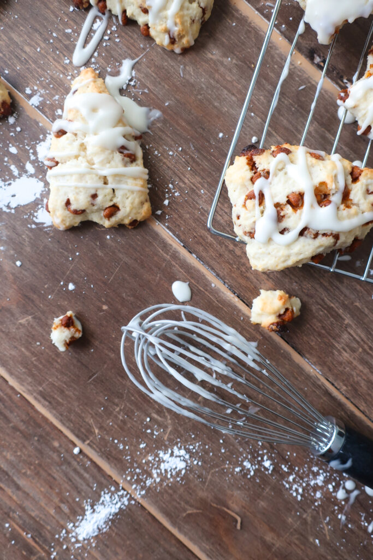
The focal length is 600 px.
How wide is the scone crumb located at (x=274, y=309) where the fingers would close on it, in millimetres? Answer: 28
